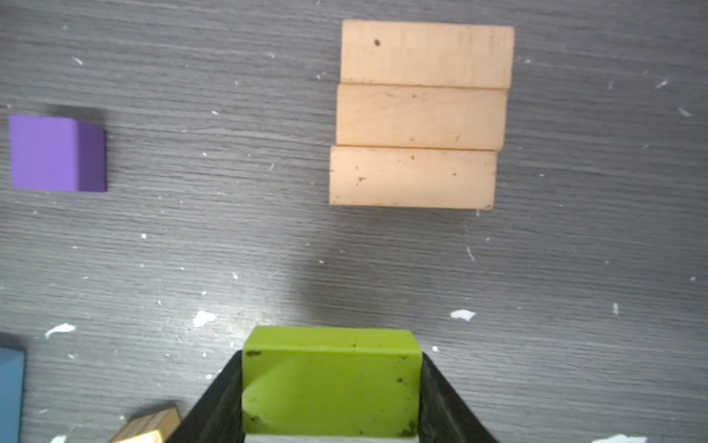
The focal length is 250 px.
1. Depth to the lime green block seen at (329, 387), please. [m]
About 0.081 metres from the camera.
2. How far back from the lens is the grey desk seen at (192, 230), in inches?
4.9 inches, roughly.
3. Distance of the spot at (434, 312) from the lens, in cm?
Roughly 12.9 centimetres.
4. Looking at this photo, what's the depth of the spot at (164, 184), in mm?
The spot at (164, 184) sits about 123 millimetres away.
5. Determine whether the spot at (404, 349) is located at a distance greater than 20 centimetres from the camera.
no
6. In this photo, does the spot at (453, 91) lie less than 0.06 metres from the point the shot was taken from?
no
